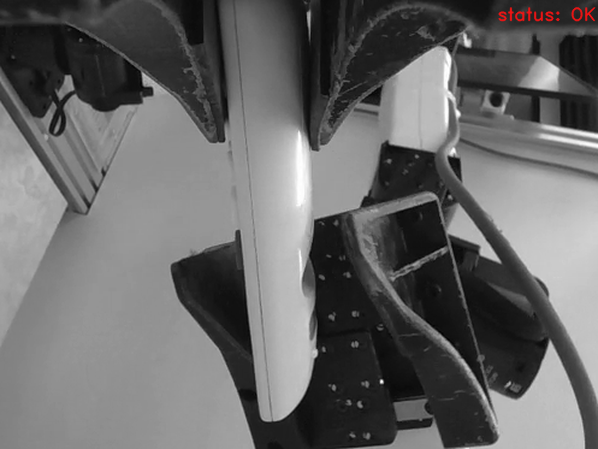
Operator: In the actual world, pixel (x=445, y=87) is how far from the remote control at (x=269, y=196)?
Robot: Roughly 0.374 m.
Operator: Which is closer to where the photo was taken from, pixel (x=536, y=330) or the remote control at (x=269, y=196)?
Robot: The remote control at (x=269, y=196) is the nearer one.
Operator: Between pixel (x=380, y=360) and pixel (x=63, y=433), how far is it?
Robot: I'd say 0.537 m.
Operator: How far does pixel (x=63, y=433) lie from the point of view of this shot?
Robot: Around 0.616 m.
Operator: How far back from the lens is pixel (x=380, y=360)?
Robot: Estimated at 0.235 m.
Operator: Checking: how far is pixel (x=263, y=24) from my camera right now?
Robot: That's 0.108 m.
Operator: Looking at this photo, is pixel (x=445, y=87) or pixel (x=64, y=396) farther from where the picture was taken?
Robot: Farther: pixel (x=64, y=396)
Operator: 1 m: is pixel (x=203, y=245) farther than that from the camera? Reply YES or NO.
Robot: NO
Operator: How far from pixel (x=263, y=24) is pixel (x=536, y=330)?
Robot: roughly 0.242 m
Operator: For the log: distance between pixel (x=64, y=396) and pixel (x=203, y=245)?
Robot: Approximately 0.268 m.
